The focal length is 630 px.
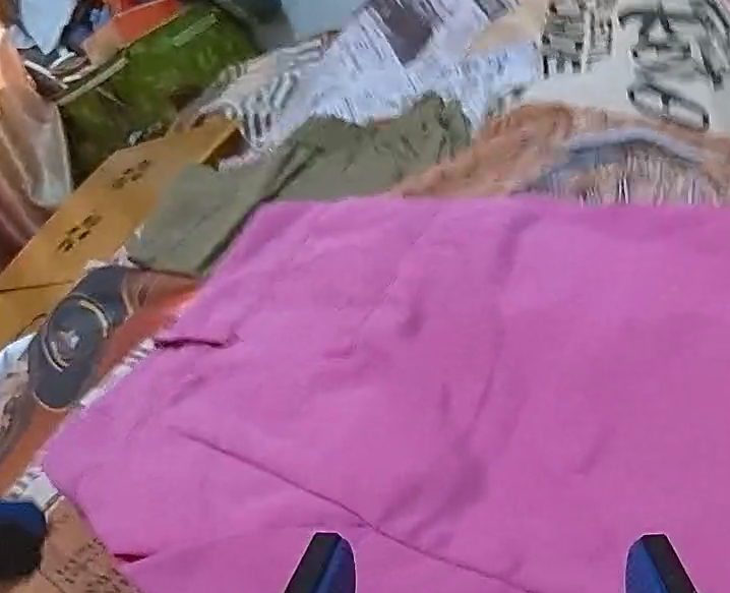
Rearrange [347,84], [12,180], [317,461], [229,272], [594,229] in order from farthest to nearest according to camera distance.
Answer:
[12,180], [347,84], [229,272], [594,229], [317,461]

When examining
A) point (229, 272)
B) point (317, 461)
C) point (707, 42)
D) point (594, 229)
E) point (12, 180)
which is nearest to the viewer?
point (317, 461)

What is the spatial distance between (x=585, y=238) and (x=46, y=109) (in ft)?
6.14

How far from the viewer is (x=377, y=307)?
24.8 cm

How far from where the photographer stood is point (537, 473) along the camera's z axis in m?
0.17

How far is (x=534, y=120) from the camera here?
14.81 inches

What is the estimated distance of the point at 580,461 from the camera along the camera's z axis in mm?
173

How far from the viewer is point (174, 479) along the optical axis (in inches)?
7.65

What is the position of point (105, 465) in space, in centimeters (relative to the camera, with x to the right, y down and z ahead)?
(-9.6, 5.6, 20.8)

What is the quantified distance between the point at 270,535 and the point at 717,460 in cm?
13.5

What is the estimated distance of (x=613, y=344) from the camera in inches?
8.23

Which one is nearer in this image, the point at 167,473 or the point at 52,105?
the point at 167,473

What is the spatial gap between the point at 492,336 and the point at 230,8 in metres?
1.75

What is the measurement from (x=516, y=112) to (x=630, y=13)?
266 millimetres

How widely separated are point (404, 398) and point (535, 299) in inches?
2.71

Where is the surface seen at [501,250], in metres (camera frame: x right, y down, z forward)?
(0.057, -0.020, 0.262)

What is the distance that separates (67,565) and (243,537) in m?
0.09

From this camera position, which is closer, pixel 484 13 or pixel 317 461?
pixel 317 461

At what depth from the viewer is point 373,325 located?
0.24m

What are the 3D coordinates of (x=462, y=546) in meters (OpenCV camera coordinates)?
(0.025, 0.066, 0.155)

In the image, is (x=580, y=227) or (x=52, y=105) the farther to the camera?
(x=52, y=105)

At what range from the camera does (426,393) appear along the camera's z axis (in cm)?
20.6

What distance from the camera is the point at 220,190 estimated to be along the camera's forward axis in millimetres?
609
